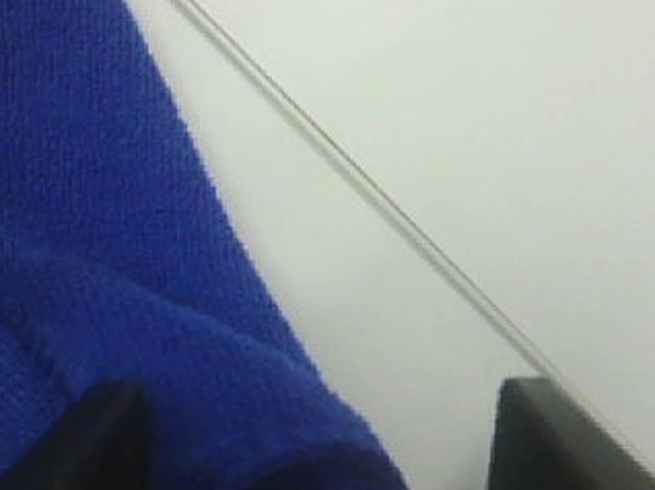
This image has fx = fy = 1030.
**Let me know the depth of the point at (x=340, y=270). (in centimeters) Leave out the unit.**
18.5

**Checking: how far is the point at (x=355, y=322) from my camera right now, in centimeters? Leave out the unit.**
18.2

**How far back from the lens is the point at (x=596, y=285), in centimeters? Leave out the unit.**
20.2

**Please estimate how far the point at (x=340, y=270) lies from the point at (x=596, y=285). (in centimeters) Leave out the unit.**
5.3

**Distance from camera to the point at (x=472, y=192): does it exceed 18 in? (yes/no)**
no

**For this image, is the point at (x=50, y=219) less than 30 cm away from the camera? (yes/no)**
yes

